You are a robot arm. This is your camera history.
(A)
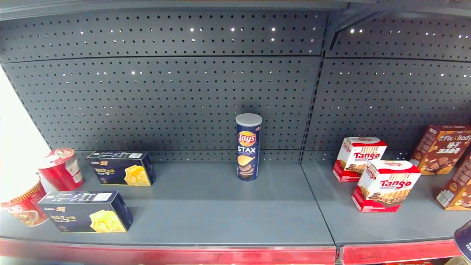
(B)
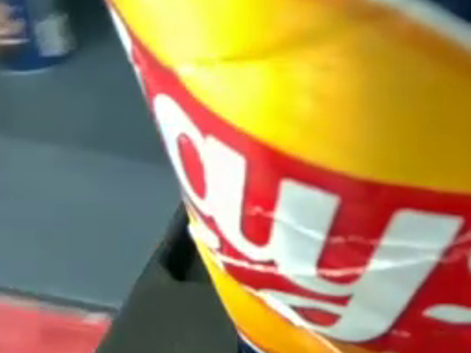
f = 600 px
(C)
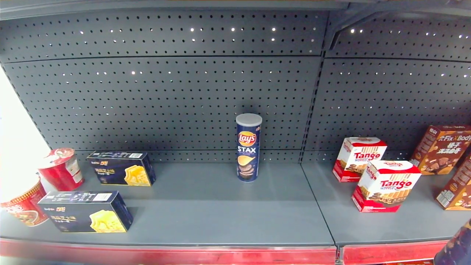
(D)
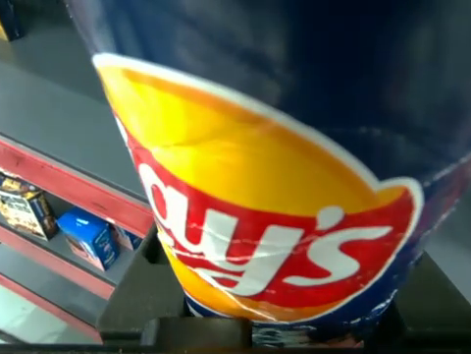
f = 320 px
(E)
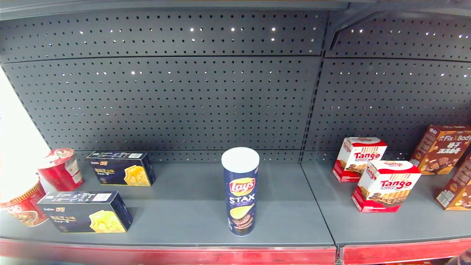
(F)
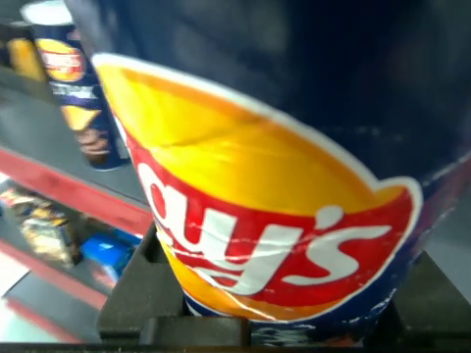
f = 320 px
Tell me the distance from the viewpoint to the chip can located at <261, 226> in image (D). 2.0 inches
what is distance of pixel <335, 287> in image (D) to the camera 2.5 inches
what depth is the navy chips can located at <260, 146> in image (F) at 1.7 inches
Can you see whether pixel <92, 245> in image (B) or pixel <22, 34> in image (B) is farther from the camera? pixel <22, 34> in image (B)
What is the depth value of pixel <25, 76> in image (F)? 25.2 inches
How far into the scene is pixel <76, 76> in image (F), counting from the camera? 14.3 inches
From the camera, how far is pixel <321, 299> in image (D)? 2.6 inches
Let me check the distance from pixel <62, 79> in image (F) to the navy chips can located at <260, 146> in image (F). 15.5 inches
